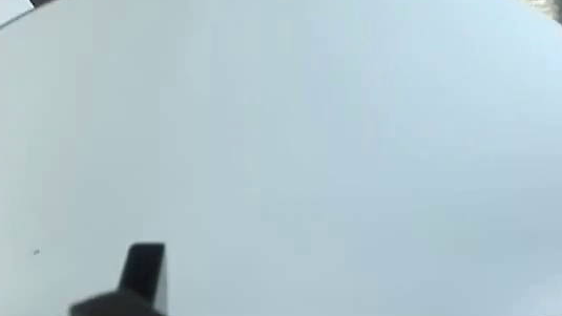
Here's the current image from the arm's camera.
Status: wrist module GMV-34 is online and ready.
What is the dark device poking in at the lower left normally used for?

It looks like part of a gripper, which is normally used for grasping and holding things.

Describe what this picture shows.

A close view of a mostly empty, pale surface with a curved edge, with a dark gripper-like part poking in at the lower left.

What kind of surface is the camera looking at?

A smooth, pale, rounded tabletop

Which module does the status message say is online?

The status message says module GMV-34 is online.

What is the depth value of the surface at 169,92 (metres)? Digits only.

0.631

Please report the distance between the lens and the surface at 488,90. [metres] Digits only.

0.695

